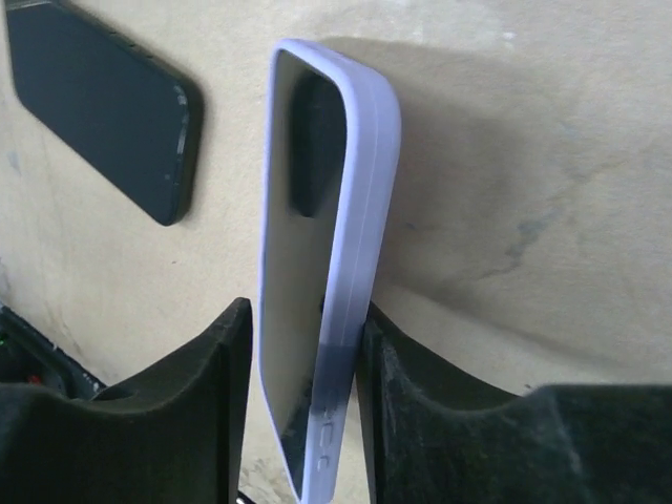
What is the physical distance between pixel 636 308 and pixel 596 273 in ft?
0.04

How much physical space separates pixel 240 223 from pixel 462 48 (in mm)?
112

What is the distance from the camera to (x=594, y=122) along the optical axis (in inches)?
4.45

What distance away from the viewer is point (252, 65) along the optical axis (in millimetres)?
162

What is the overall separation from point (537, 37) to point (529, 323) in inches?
3.12

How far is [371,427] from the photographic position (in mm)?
107

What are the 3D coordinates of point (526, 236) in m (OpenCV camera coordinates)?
(0.053, -0.004, 0.132)

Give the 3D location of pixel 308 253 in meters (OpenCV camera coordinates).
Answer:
(-0.009, 0.001, 0.135)

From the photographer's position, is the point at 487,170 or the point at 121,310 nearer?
the point at 487,170

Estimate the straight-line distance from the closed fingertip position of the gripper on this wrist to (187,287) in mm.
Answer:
112

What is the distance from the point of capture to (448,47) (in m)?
0.12

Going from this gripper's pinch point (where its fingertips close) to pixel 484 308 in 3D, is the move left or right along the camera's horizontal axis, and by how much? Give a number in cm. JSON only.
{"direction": "right", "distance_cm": 5.8}

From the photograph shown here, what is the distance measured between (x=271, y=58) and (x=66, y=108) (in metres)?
0.14

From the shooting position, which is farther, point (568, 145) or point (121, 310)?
point (121, 310)

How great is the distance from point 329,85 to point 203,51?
0.290ft

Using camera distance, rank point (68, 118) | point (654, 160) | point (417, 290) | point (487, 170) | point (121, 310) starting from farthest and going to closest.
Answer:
point (121, 310) → point (68, 118) → point (417, 290) → point (487, 170) → point (654, 160)

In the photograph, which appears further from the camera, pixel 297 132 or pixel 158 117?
pixel 158 117

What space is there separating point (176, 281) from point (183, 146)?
8.6 centimetres

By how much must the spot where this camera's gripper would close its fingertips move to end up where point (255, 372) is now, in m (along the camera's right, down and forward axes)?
(-0.031, 0.044, 0.084)

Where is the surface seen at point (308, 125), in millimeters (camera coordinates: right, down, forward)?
(-8, -35, 126)

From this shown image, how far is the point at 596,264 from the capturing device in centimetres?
12.4

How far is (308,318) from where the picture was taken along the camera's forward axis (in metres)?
0.14

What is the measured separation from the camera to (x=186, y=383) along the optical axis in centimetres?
7.8

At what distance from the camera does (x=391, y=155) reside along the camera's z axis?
0.10 meters

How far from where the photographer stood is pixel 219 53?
6.61 inches

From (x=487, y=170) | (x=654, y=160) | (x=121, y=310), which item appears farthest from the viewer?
(x=121, y=310)

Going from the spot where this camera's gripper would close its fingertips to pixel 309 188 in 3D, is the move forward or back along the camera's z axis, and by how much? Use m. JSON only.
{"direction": "back", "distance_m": 0.018}
